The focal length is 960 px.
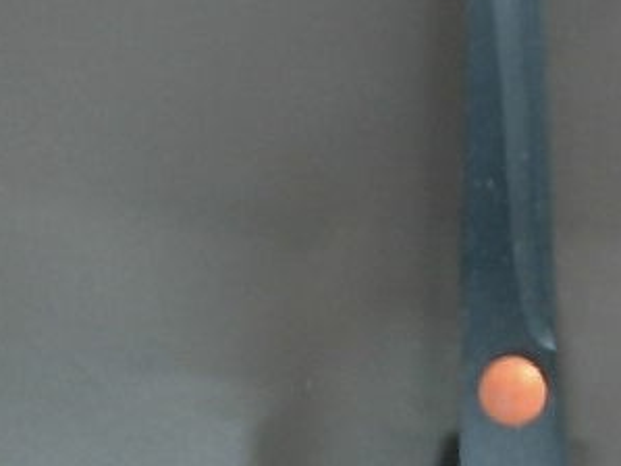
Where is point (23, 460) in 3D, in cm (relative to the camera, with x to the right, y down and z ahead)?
(-4.4, 3.5, 15.8)

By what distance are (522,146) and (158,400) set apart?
0.222 ft

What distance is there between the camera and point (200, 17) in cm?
14.0

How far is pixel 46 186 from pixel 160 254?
1.9cm

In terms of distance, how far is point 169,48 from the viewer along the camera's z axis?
0.142 metres

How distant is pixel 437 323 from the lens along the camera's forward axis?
14.7 cm

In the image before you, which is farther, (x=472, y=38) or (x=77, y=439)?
(x=77, y=439)

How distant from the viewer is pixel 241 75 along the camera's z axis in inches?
5.57

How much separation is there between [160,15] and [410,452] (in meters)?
0.076

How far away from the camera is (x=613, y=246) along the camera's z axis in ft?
0.466

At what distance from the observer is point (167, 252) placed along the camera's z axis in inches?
5.85

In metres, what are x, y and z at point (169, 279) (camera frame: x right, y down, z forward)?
(-0.021, 0.007, 0.150)

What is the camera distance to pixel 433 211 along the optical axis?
0.143 meters

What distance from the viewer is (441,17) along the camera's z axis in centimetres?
13.7

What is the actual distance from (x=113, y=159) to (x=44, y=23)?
0.022 m

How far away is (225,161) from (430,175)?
3.0 centimetres

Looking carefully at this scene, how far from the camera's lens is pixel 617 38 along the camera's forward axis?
0.135 metres

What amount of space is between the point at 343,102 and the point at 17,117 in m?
0.048

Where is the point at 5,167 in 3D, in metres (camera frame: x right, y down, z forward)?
(-0.045, -0.010, 0.148)
